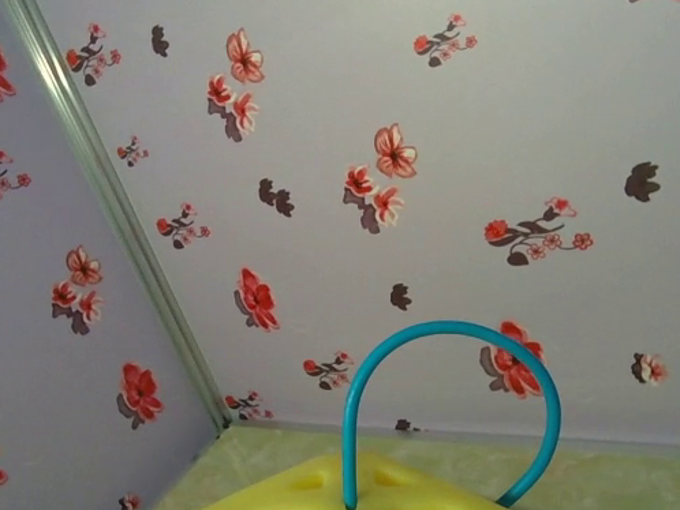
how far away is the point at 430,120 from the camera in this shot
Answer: approximately 63.3 cm
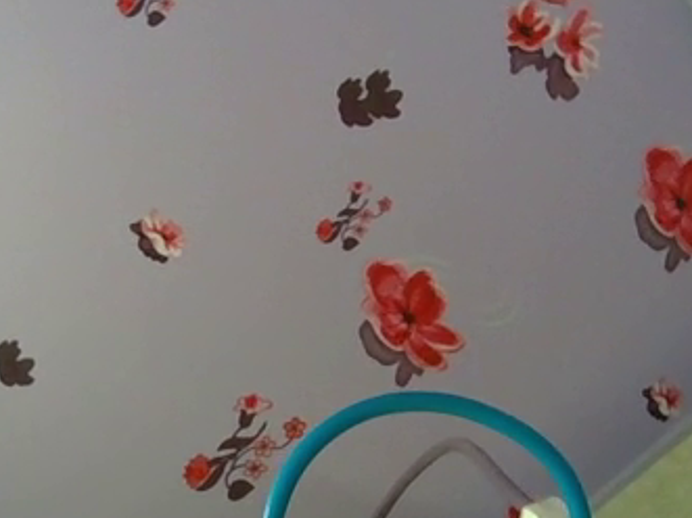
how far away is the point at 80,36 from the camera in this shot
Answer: approximately 63.1 cm
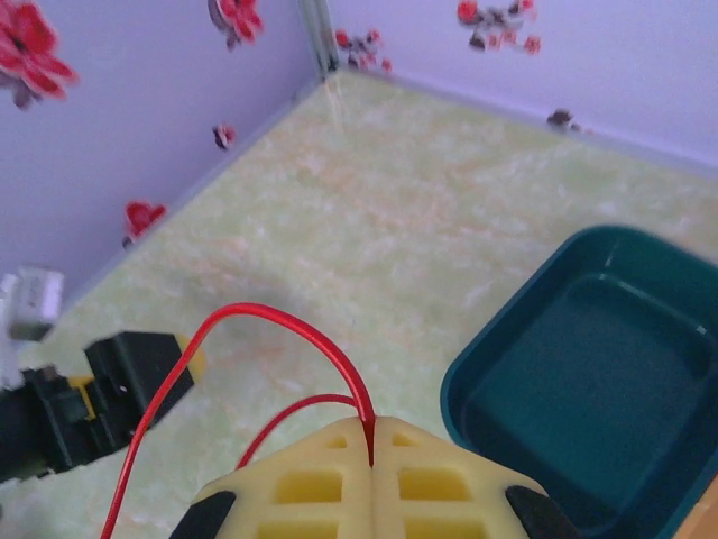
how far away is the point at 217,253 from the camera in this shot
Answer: approximately 53.2 cm
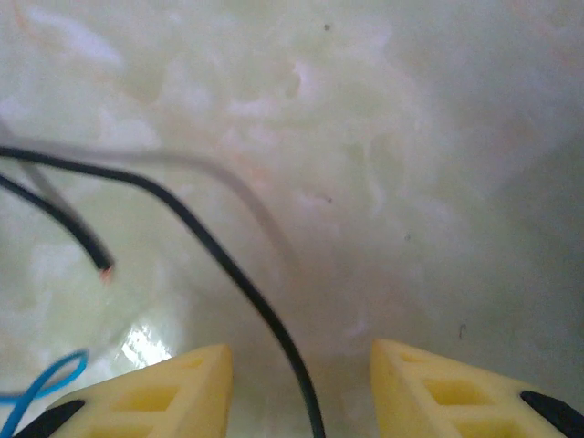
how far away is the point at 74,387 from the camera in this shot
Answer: approximately 9.6 cm
